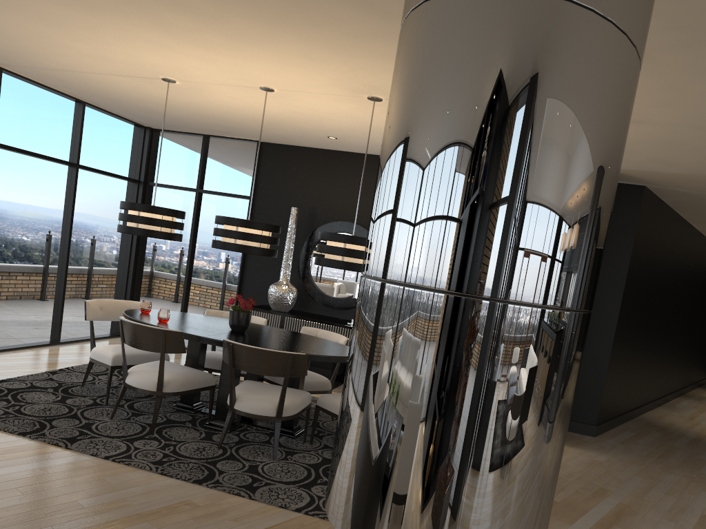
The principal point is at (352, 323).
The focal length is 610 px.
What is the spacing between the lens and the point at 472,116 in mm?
1192

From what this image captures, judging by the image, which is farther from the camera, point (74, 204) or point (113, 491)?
point (74, 204)

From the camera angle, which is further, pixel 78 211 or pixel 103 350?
pixel 78 211

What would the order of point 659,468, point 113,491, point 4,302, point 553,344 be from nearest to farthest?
point 553,344
point 113,491
point 659,468
point 4,302

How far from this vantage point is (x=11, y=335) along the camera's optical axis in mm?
6366

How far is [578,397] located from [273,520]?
4385mm

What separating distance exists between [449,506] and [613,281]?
5.90 meters

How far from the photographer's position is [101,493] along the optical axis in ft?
11.2

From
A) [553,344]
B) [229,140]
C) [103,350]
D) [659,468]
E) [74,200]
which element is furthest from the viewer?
[229,140]

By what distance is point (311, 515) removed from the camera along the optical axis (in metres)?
3.55

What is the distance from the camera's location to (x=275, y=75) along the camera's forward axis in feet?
14.6

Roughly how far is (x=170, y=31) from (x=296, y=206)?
3.63 metres

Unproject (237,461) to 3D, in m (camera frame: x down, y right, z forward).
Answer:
(0.96, -0.79, 4.18)

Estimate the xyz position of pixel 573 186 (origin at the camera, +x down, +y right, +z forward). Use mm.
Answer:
(-283, 457, 1260)

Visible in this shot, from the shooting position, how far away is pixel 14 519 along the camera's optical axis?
299 centimetres

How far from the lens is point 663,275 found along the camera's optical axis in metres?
7.89

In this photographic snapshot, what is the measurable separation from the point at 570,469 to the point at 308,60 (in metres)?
3.93

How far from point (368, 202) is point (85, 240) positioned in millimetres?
3354

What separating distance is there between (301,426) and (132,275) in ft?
12.9

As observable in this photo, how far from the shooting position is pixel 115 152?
737 cm

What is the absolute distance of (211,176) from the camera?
7668 mm

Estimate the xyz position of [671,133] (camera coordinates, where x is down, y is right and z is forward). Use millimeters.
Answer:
(-1343, 2261, 4325)

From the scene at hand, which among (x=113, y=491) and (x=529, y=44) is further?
(x=113, y=491)
